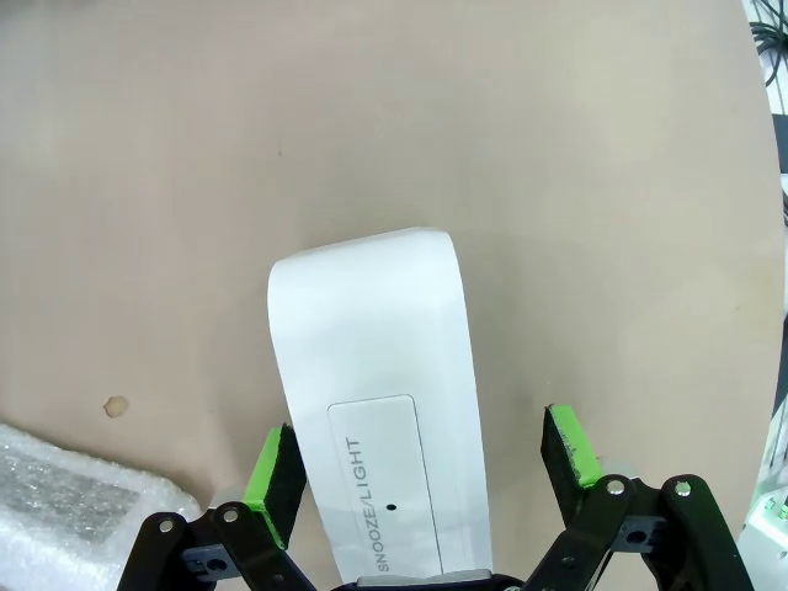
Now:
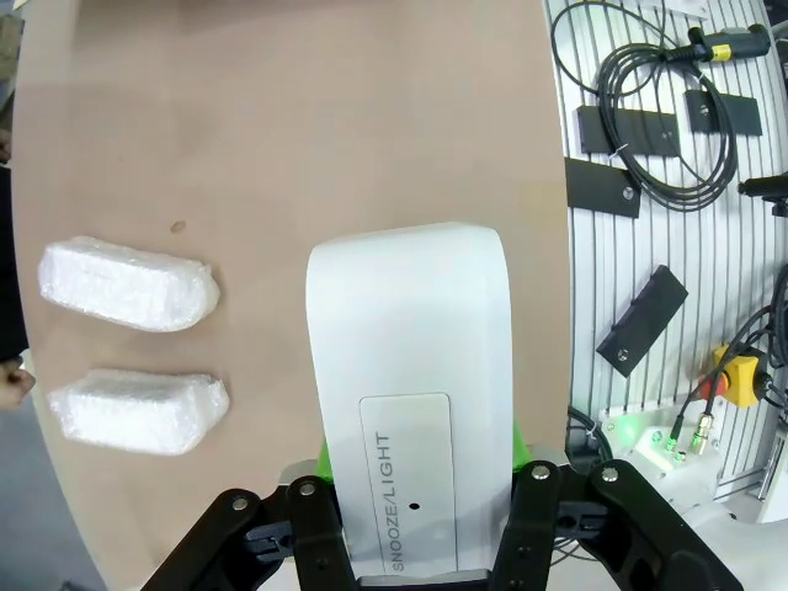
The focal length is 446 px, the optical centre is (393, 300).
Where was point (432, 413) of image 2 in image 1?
moved
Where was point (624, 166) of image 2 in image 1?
hidden
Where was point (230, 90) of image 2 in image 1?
[171, 107]
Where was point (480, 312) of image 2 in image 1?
moved
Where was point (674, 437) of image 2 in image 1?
[786, 503]
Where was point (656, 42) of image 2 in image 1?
[768, 22]
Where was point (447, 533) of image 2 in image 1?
moved
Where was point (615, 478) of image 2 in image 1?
on the gripper
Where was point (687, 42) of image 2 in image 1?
out of view
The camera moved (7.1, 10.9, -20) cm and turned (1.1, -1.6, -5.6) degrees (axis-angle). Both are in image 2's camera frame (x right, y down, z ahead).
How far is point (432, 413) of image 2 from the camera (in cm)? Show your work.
Match in image 1: it moved, so can't triangulate
Estimated depth ≈ 10.1 cm
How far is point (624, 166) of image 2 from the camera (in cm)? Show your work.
Match in image 1: hidden, so can't triangulate
Estimated depth ≈ 50.1 cm
